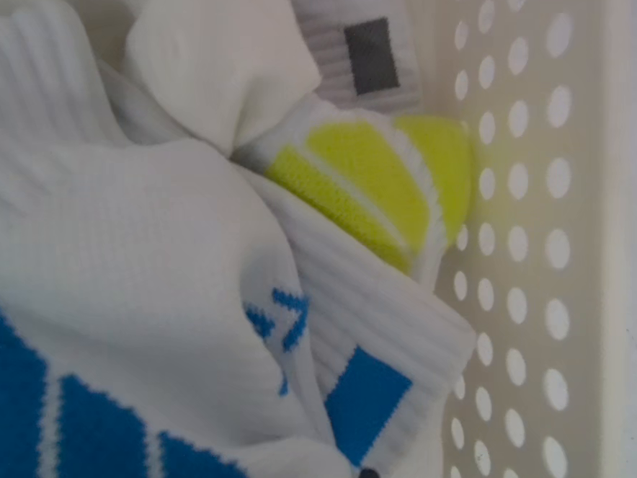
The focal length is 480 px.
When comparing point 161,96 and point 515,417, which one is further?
point 515,417

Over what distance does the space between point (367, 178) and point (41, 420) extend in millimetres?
77

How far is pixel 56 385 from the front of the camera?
0.274ft

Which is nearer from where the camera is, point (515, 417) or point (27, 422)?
point (27, 422)

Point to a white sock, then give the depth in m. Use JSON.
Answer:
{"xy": [104, 246], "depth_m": 0.087}

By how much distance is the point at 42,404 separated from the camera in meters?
0.082

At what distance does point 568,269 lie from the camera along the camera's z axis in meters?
0.105

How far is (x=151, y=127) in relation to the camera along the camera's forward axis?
0.107 meters

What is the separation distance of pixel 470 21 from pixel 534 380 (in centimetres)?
9.3

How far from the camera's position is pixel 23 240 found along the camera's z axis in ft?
0.280

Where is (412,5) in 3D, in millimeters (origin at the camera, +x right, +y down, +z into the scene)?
(31, -71, 153)

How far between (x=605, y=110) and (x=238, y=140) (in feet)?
0.254

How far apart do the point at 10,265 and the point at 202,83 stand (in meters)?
0.049

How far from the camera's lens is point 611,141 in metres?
0.094

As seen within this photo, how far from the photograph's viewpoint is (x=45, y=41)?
96mm

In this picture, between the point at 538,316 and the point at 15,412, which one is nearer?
the point at 15,412

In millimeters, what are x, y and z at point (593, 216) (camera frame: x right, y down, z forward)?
(57, -4, 98)

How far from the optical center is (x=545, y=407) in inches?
4.50
